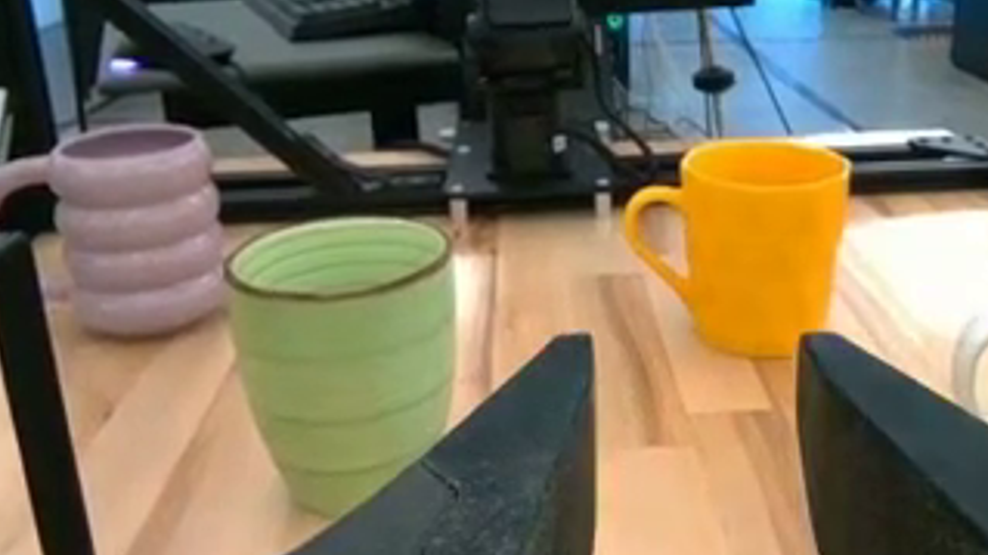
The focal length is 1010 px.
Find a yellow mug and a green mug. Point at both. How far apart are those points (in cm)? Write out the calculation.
Yellow mug: at (760, 196), depth ≈ 50.1 cm
Green mug: at (342, 314), depth ≈ 36.3 cm
Difference across the image ≈ 17.6 cm
Depth difference = 50.1 - 36.3 = 13.8 cm
Straight-line distance = sqrt(difference across the image^2 + depth difference^2) = sqrt(17.6^2 + 13.8^2) = 22.4 cm
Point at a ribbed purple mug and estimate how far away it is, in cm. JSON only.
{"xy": [128, 175], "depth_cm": 53.4}
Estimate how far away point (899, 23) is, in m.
5.727
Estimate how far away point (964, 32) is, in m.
5.069
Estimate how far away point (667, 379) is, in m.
0.514
